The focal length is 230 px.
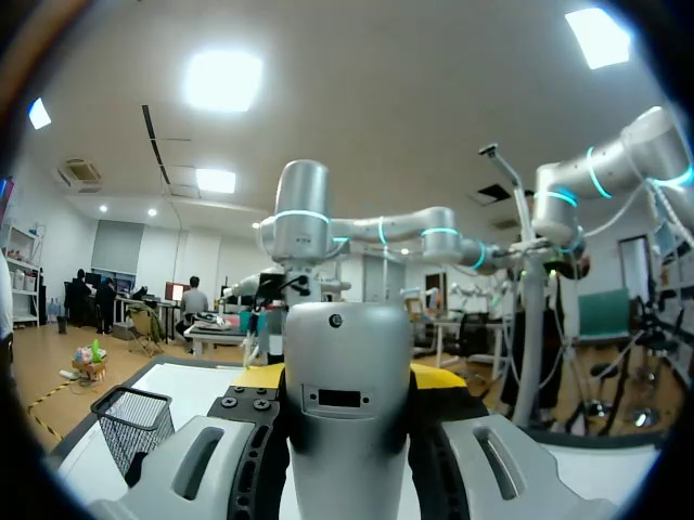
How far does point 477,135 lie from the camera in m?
1.800

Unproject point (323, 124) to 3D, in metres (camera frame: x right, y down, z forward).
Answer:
(-0.282, -1.401, 1.905)

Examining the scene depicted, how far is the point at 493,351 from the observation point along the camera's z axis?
2542 millimetres

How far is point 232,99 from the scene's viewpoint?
1.364m

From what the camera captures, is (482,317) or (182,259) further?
(182,259)

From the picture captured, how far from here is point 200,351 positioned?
1.210 m

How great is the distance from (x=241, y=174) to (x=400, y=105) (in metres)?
2.241

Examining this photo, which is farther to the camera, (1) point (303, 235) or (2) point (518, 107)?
(2) point (518, 107)

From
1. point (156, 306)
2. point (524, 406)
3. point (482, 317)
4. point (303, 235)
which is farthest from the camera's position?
point (156, 306)

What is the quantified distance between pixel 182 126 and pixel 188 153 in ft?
1.754

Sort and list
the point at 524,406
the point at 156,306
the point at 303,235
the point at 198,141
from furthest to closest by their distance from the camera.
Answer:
the point at 156,306 → the point at 198,141 → the point at 524,406 → the point at 303,235

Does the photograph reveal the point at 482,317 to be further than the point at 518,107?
Yes

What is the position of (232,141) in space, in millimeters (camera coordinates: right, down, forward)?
(-1331, -1407, 2010)

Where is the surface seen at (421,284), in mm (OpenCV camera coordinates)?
(1743, 415, 5671)

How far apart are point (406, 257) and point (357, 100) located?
407.1cm

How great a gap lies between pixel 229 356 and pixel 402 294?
3.851 meters

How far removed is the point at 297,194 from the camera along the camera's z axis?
370 millimetres

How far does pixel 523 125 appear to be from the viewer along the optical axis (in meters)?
1.431

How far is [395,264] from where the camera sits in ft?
17.773

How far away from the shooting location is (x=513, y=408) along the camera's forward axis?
126.9 cm

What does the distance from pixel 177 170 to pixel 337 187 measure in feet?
7.913

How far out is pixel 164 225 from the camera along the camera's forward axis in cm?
378.4

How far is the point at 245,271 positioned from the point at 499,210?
5198 millimetres
